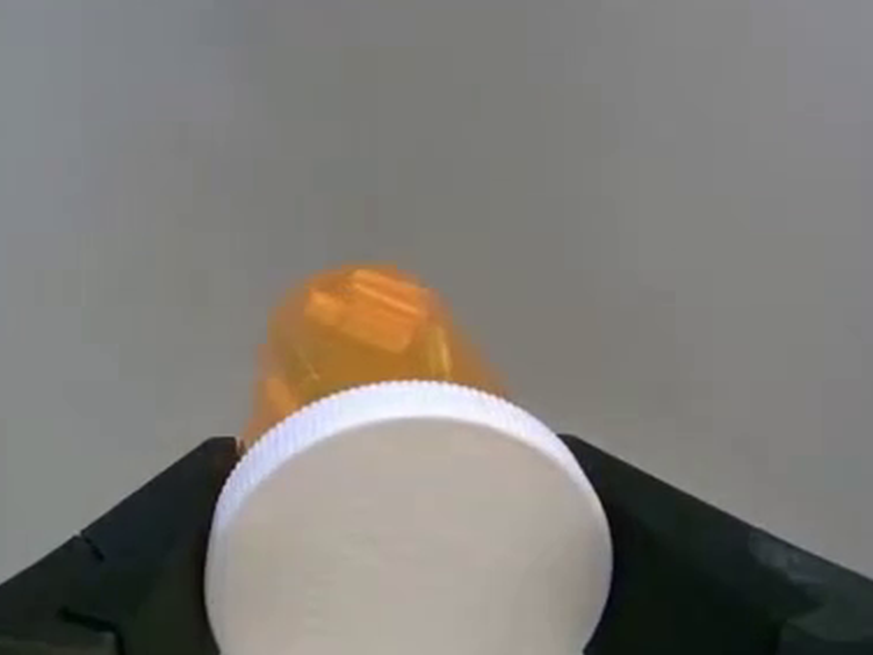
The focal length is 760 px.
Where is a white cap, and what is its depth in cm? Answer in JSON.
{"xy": [412, 546], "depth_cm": 8.1}
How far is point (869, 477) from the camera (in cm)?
18.4
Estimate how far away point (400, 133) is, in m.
0.177
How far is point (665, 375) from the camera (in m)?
0.184
